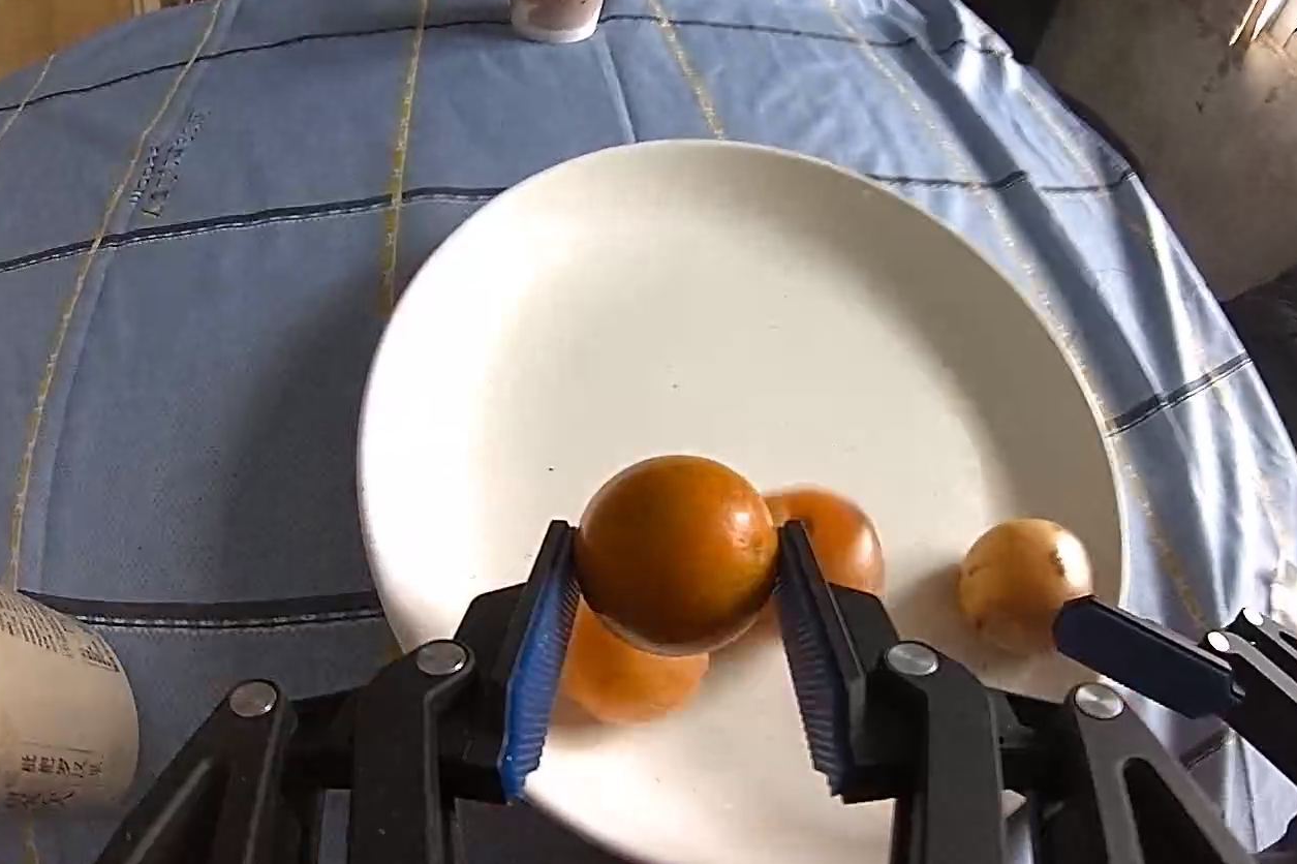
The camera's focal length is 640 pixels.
Query: The orange at (674, 544) width?
[A] 2.2 centimeters [B] 5.6 centimeters [C] 8.9 centimeters [D] 3.5 centimeters
Result: D
Query: In this picture, how far from the camera is the orange at (674, 544)?
[A] 5.4 centimeters [B] 19.5 centimeters [C] 10.2 centimeters
Result: C
Query: Work out how far the white plate at (761, 311) is from the orange at (674, 544).
[A] 15.0 centimeters [B] 8.0 centimeters
Result: A
Query: the depth at the white plate at (761, 311)?
[A] 23.9 centimeters [B] 51.2 centimeters [C] 109.9 centimeters [D] 11.1 centimeters
Result: A
